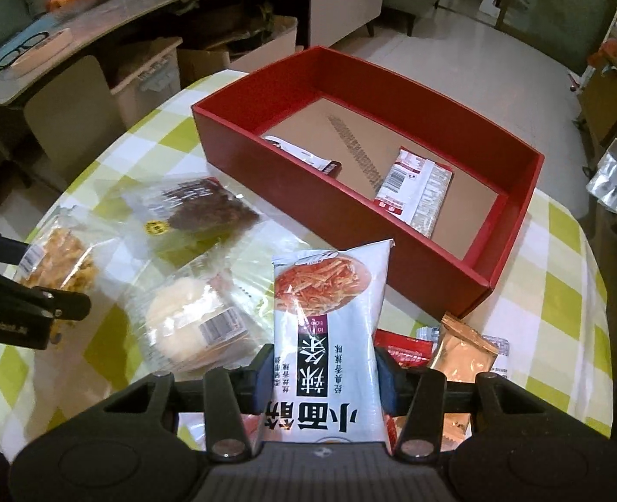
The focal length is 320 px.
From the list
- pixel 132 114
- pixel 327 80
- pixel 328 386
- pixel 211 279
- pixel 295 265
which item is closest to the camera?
pixel 328 386

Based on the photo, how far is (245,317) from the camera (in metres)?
0.195

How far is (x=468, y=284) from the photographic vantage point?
175 millimetres

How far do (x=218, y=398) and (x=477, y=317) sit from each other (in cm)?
21.9

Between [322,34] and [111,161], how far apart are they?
694 mm

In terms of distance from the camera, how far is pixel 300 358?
124 mm

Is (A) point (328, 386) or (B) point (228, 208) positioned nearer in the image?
(A) point (328, 386)

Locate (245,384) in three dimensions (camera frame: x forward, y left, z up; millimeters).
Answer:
(92, 20, -41)

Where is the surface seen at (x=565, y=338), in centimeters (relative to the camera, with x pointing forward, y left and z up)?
(21.2, -23.1, -7.3)

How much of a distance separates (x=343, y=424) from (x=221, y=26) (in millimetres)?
773

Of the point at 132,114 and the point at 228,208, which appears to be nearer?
the point at 228,208

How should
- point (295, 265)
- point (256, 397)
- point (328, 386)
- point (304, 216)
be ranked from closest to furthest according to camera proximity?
point (256, 397) → point (328, 386) → point (295, 265) → point (304, 216)

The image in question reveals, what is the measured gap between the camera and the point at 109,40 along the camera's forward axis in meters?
0.278

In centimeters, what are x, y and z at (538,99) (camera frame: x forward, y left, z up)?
(97.0, -93.7, 66.0)

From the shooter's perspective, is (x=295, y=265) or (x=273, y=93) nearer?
(x=295, y=265)

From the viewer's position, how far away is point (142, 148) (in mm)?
331

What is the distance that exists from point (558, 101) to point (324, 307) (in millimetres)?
1575

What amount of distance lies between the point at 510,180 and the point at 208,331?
1.017 ft

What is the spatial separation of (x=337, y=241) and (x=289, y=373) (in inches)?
5.56

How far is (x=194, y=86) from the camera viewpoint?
1.328 feet

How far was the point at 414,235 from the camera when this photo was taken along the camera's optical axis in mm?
183

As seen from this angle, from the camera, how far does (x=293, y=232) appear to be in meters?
0.266

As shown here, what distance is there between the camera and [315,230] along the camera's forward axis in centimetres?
26.0
